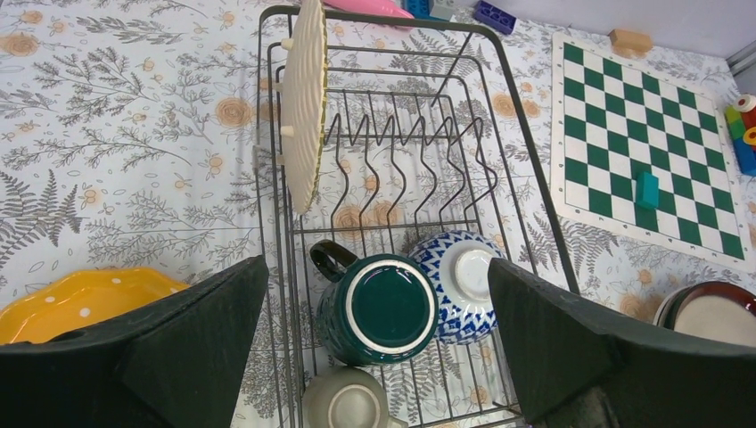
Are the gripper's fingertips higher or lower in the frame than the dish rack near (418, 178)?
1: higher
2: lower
2
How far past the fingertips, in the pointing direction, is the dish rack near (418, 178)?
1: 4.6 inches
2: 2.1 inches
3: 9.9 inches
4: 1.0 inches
3
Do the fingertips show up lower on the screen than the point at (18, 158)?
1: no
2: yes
2
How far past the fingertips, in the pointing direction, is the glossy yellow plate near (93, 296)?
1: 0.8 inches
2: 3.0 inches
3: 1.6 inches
2
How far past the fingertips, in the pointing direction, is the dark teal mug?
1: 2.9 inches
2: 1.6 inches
2
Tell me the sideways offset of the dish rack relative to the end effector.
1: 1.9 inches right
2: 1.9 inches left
1
